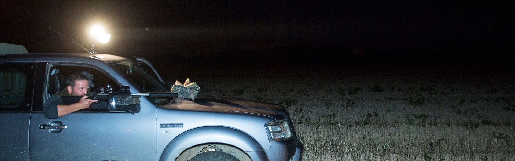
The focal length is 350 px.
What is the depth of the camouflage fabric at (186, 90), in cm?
386.3
